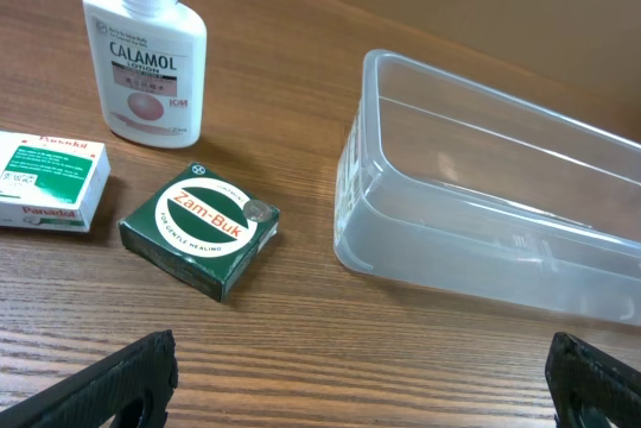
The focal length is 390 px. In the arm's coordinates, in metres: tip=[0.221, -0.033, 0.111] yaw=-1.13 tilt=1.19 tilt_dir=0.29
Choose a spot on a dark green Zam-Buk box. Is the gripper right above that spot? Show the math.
Dark green Zam-Buk box: pixel (201, 230)
Spot straight below the gripper: below the image
Gap right in the image: about -0.059 m
Gap up in the image: about 0.098 m
Image right, in the arm's axes = (cos(yaw), sin(yaw)) = (cos(-1.13), sin(-1.13)) = (0.427, -0.904)
Image up, in the arm's axes = (-sin(yaw), cos(yaw)) = (0.904, 0.427)
Move = gap right * image right + gap up * image up = -0.059 * (0.427, -0.904) + 0.098 * (0.904, 0.427) = (0.063, 0.095) m
Goal = tip + move = (0.221, -0.033) + (0.063, 0.095) = (0.284, 0.062) m
Distance to move = sqrt(0.063^2 + 0.095^2) = 0.114 m
Lined up (within 0.02 m)? 0.114 >= 0.02, so no
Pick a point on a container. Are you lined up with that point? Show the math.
Container: pixel (446, 156)
Spot straight below the gripper: below the image
Gap right in the image: about 0.113 m
Gap up in the image: about 0.222 m
Image right, in the arm's axes = (cos(yaw), sin(yaw)) = (cos(-1.13), sin(-1.13)) = (0.427, -0.904)
Image up, in the arm's axes = (-sin(yaw), cos(yaw)) = (0.904, 0.427)
Move = gap right * image right + gap up * image up = 0.113 * (0.427, -0.904) + 0.222 * (0.904, 0.427) = (0.249, -0.007) m
Goal = tip + move = (0.221, -0.033) + (0.249, -0.007) = (0.470, -0.040) m
Distance to move = sqrt(0.249^2 + (-0.007)^2) = 0.249 m
Lined up (within 0.02 m)? 0.249 >= 0.02, so no
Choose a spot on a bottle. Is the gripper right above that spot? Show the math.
Bottle: pixel (147, 33)
Spot straight below the gripper: below the image
Gap right in the image: about -0.110 m
Gap up in the image: about 0.173 m
Image right, in the arm's axes = (cos(yaw), sin(yaw)) = (cos(-1.13), sin(-1.13)) = (0.427, -0.904)
Image up, in the arm's axes = (-sin(yaw), cos(yaw)) = (0.904, 0.427)
Move = gap right * image right + gap up * image up = -0.110 * (0.427, -0.904) + 0.173 * (0.904, 0.427) = (0.109, 0.173) m
Goal = tip + move = (0.221, -0.033) + (0.109, 0.173) = (0.330, 0.140) m
Distance to move = sqrt(0.109^2 + 0.173^2) = 0.204 m
Lined up (within 0.02 m)? 0.204 >= 0.02, so no
